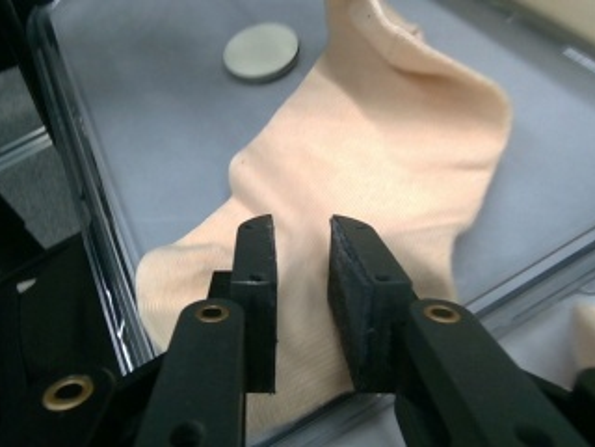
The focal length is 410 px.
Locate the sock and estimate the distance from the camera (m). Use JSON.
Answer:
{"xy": [376, 140], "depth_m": 0.131}

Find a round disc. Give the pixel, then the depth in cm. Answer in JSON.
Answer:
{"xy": [261, 51], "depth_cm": 18.6}

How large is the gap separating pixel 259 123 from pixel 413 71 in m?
0.07

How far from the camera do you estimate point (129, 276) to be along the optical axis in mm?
141

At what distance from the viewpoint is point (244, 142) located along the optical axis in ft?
0.55

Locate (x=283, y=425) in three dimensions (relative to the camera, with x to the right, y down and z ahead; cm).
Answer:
(-0.3, 4.7, 9.3)

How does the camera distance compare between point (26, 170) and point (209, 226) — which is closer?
point (209, 226)

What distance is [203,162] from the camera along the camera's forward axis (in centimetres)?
16.4

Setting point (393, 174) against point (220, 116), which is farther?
point (220, 116)

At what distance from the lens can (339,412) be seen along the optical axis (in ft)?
0.32

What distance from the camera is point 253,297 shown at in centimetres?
7.3

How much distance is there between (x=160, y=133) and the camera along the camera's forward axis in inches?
6.92

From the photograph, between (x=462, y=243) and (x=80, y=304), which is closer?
(x=462, y=243)

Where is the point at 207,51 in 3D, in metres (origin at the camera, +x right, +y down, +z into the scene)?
(-0.046, -0.087, 0.201)

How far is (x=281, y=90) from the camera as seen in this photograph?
0.586ft

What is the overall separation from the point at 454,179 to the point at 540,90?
76 millimetres

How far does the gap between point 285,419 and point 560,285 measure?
0.09 metres

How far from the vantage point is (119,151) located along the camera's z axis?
174mm

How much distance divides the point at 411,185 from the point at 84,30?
0.22 m
